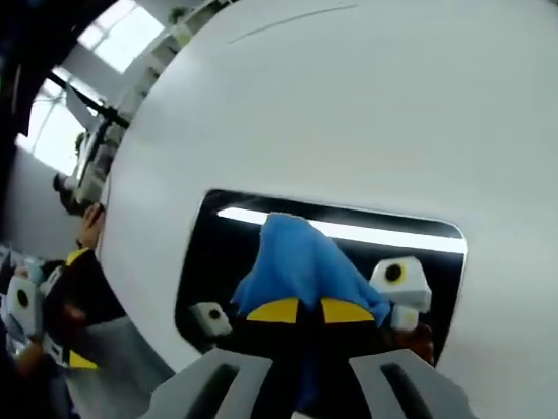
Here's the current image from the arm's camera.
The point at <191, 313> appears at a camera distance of 7 inches.
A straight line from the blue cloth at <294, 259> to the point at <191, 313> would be 6 inches long.
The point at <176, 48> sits 118 inches from the camera.
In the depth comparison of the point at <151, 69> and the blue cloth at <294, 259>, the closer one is the blue cloth at <294, 259>.
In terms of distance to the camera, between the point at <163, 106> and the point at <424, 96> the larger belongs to the point at <163, 106>.
